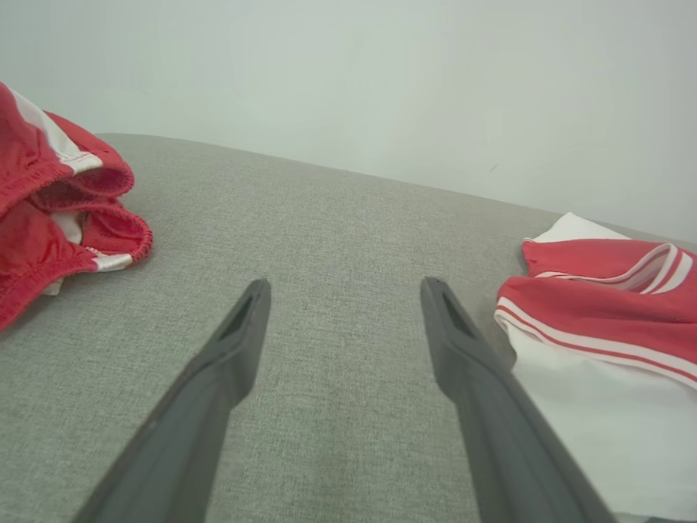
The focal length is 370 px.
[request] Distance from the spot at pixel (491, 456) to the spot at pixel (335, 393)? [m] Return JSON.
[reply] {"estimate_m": 0.142}
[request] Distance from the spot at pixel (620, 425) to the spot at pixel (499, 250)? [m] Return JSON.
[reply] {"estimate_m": 0.176}
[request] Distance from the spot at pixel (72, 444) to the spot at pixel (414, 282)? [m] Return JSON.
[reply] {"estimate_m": 0.224}
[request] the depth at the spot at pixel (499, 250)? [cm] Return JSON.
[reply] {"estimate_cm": 34.2}
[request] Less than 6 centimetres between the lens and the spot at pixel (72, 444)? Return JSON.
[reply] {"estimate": false}
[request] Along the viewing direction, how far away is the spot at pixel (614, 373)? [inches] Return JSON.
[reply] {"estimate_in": 8.4}
